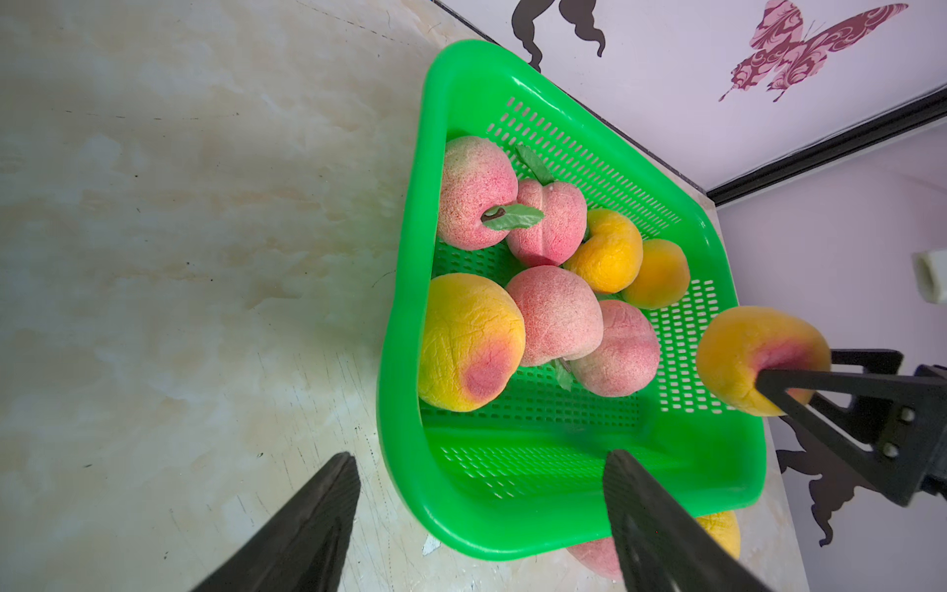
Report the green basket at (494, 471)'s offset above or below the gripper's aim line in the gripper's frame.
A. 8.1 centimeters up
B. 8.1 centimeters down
B. 8.1 centimeters down
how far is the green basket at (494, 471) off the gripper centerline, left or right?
1.0 centimeters right
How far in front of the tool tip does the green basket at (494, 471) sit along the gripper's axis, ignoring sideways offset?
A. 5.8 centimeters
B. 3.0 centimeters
A. 5.8 centimeters
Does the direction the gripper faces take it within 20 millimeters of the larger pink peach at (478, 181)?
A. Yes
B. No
B. No
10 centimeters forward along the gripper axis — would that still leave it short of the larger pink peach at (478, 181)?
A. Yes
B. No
A. Yes
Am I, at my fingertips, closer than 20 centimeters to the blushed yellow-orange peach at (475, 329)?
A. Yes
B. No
A. Yes
